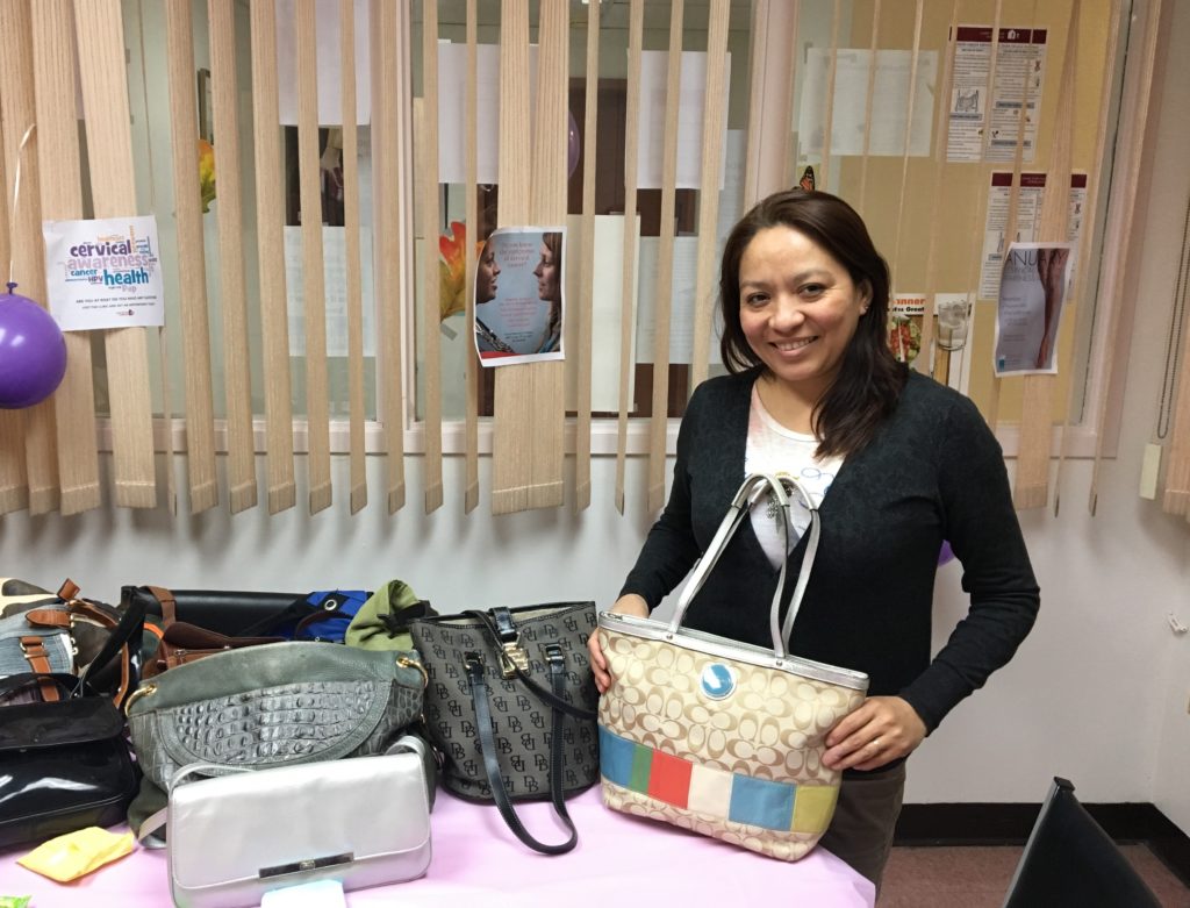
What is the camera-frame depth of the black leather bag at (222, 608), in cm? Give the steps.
Edges: (120, 590), (305, 599)
True span parallel to the image plane ≈ 38.2 cm
Apparent span = √((305 - 120)² + (599 - 590)²) = 185 px
Focal length ≈ 860 px
Depth = focal length × true span / apparent span = 860 × 38.2 / 185 = 177.6 cm
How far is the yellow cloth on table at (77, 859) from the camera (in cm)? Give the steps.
Edges: (35, 874), (131, 831)
True span parallel to the image plane ≈ 12.8 cm
Apparent span = √((131 - 35)² + (874 - 831)²) = 105 px
Depth = focal length × true span / apparent span = 860 × 12.8 / 105 = 104.8 cm
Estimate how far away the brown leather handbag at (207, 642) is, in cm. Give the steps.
Edges: (144, 676), (278, 639)
True span parallel to the image plane ≈ 23.3 cm
Apparent span = √((278 - 144)² + (676 - 639)²) = 139 px
Depth = focal length × true span / apparent span = 860 × 23.3 / 139 = 144.2 cm
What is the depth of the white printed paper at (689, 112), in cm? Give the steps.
Edges: (686, 51), (680, 189)
True span parallel to the image plane ≈ 30.1 cm
Apparent span = √((686 - 680)² + (189 - 51)²) = 138 px
Depth = focal length × true span / apparent span = 860 × 30.1 / 138 = 187.6 cm
